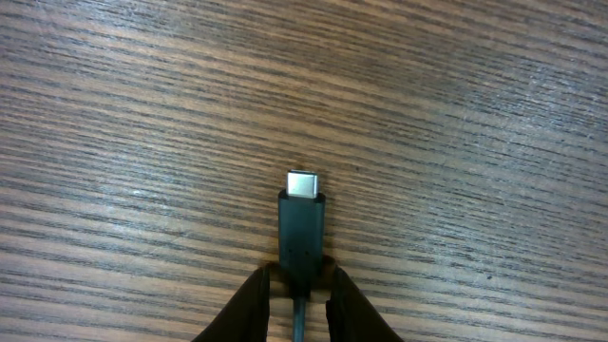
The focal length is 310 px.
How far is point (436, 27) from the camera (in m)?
0.069
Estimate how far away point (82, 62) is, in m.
0.072
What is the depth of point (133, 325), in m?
0.103
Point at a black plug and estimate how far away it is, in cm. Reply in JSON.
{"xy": [300, 199], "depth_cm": 8.1}
